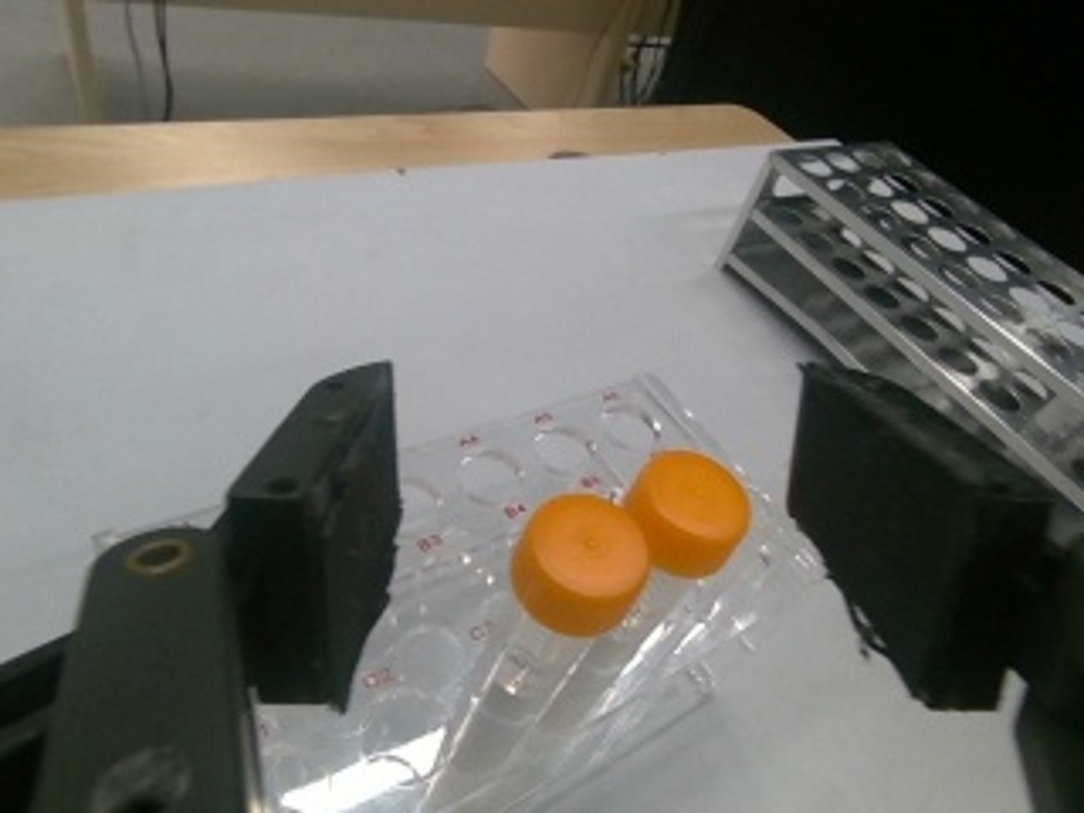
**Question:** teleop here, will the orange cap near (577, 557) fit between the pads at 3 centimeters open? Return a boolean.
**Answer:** True

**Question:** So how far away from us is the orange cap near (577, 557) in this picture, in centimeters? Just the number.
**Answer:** 11.3

